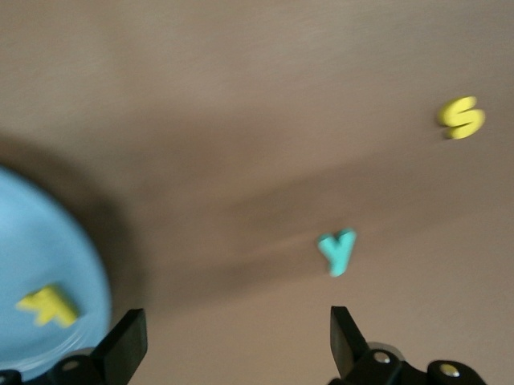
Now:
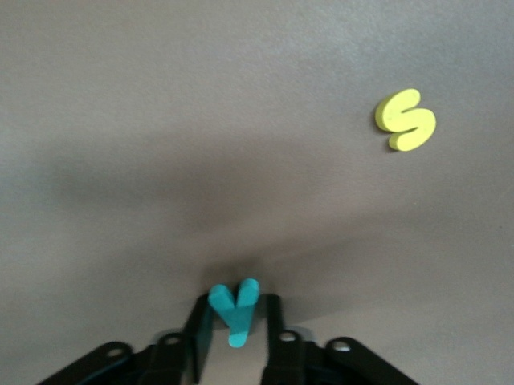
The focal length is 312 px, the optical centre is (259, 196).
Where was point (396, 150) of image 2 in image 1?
[451, 138]
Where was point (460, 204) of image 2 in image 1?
[493, 174]
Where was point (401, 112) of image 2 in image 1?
[459, 113]
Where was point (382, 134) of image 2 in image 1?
[441, 127]
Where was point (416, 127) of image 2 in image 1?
[469, 123]
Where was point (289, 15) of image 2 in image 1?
[383, 48]
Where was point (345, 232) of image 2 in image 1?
[412, 196]
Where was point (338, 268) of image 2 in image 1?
[405, 222]
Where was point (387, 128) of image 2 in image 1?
[445, 124]
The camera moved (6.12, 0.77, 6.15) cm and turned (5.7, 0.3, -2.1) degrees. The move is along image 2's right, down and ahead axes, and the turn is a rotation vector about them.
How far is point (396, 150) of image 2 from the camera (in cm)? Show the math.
In image 1: (451, 138)
Lens distortion: small
With the camera's turn undone = (451, 138) rotated by (-5.7, -0.3, 2.1) degrees = (448, 177)
Disparity in x = 448 - 396 = 52 px
Pixels from centre = 448 - 259 = 189 px
Depth = (focal length · move right - pixels from centre · move ahead) / disparity = (312 · 6.12 - 189 · 6.15) / 52 = (1909.44 - 1162.35) / 52 = 747.09 / 52 = 14.4 cm
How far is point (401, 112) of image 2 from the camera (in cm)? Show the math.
In image 1: (459, 113)
Lens distortion: small
With the camera's turn undone = (459, 113) rotated by (-5.7, -0.3, 2.1) degrees = (455, 153)
Disparity in x = 455 - 401 = 54 px
Pixels from centre = 455 - 259 = 196 px
Depth = (focal length · move right - pixels from centre · move ahead) / disparity = (312 · 6.12 - 196 · 6.15) / 54 = (1909.44 - 1205.4) / 54 = 704.04 / 54 = 13.0 cm
